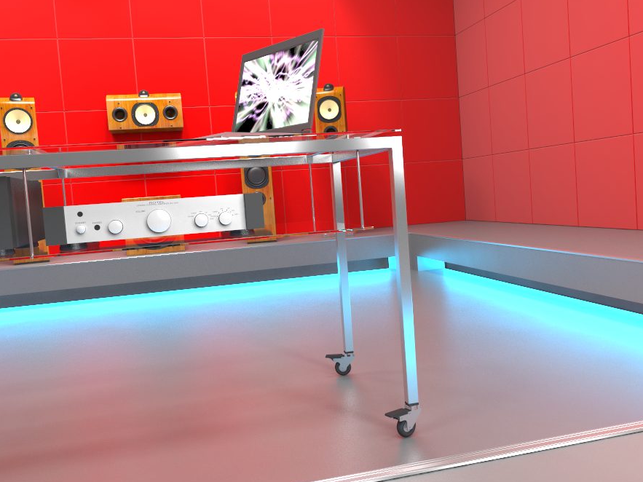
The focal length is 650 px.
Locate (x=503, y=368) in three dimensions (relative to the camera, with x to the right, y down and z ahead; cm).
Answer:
(54, 38, 193)

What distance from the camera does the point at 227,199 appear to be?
138 centimetres

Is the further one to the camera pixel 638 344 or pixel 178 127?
pixel 178 127

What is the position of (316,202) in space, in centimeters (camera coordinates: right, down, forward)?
(-4, -30, 498)

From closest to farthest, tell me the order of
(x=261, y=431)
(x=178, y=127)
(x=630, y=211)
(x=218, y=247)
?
(x=261, y=431) < (x=630, y=211) < (x=218, y=247) < (x=178, y=127)

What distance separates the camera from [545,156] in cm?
410

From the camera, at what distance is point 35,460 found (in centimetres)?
150

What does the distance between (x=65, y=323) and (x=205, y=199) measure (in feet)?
7.26

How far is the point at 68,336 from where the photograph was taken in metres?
2.92

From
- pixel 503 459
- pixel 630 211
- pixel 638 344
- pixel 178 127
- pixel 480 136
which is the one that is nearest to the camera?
pixel 503 459

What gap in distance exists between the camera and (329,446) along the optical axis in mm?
1442

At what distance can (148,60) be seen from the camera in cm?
463

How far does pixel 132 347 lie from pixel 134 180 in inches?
91.0

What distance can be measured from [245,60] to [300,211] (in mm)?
3123

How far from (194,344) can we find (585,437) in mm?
1999

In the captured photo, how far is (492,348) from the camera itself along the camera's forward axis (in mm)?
2167

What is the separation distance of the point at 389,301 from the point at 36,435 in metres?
1.89

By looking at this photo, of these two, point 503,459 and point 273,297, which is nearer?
point 503,459

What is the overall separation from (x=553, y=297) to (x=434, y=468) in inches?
97.2

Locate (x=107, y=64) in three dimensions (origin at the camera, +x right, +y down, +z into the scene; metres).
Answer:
(-1.51, -1.25, 4.57)

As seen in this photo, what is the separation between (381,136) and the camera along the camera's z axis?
1.52 metres

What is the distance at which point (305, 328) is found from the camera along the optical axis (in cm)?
272

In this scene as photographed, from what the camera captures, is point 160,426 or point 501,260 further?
point 501,260
